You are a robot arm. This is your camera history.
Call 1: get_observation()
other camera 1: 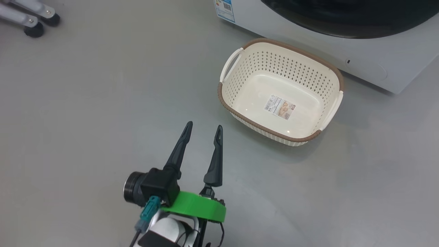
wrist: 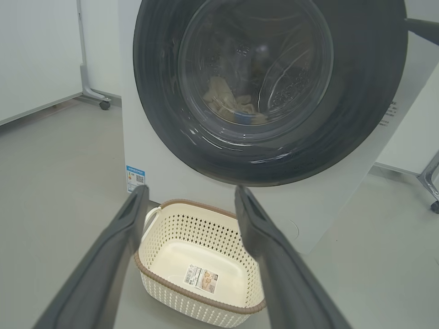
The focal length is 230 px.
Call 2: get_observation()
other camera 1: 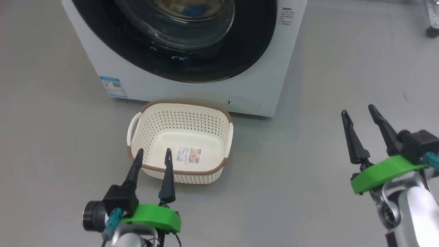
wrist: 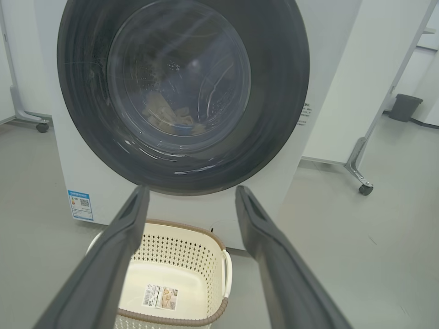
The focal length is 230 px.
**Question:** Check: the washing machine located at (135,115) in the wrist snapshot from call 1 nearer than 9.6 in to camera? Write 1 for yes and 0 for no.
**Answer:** 0

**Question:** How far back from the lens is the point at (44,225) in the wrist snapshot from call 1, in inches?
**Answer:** Its depth is about 23.8 in.

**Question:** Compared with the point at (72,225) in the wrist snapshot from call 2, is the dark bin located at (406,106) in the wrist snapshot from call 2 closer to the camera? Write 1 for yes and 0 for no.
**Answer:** 0

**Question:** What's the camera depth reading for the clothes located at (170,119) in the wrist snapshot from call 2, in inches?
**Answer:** Estimated at 20.4 in.

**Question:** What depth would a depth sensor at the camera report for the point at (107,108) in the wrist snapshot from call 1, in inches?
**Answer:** 52.6 in, roughly.

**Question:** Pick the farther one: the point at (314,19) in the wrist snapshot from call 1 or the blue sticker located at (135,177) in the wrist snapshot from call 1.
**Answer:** It's the blue sticker located at (135,177) in the wrist snapshot from call 1.

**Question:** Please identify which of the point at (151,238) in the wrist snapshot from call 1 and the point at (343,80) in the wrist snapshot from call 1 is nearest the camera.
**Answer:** The point at (343,80) in the wrist snapshot from call 1 is closer to the camera.

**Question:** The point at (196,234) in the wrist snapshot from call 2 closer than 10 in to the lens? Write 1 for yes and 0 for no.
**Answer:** 0

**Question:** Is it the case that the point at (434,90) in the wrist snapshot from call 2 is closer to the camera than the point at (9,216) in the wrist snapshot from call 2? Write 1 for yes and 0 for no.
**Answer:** 0

